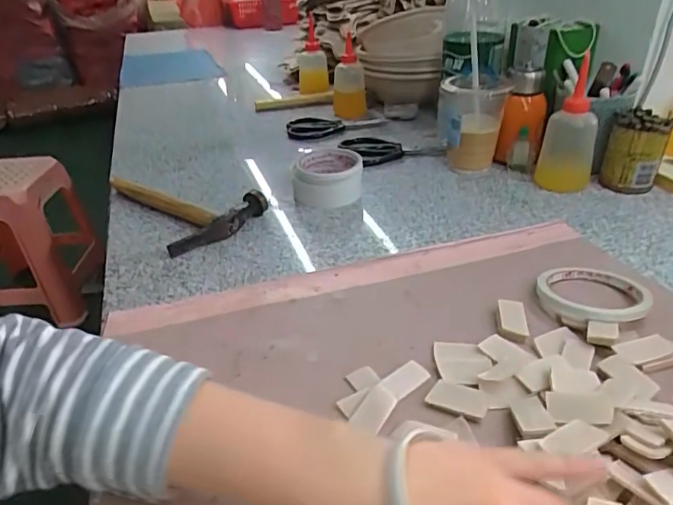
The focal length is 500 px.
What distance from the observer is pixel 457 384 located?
392mm

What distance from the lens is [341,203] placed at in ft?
2.17

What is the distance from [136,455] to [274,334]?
0.20m

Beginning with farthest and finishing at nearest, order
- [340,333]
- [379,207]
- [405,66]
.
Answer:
[405,66] → [379,207] → [340,333]

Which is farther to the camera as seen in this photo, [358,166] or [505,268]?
[358,166]

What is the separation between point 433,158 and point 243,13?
2.04 m

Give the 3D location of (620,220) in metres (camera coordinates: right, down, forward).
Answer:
(0.333, -0.037, 0.593)

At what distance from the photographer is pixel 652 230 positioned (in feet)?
1.88

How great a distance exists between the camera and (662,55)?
2.096ft

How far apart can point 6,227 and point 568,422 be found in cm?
167.3

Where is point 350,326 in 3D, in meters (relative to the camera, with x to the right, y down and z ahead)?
(0.013, 0.068, 0.460)

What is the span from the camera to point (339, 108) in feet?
3.57

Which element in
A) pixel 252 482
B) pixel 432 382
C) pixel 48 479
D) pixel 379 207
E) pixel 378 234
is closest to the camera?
pixel 252 482

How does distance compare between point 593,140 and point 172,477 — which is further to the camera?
point 593,140

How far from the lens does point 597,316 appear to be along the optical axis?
1.420 feet

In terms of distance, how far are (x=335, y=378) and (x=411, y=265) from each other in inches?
6.89

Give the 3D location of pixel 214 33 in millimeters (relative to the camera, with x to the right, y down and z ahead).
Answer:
(-597, -1069, 2459)

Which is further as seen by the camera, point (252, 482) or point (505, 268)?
point (505, 268)

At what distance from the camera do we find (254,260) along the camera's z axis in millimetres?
566

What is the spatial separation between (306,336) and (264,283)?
0.10m

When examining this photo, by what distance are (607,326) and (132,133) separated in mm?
956

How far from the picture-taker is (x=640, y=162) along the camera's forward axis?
623mm

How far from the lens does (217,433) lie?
11.09 inches
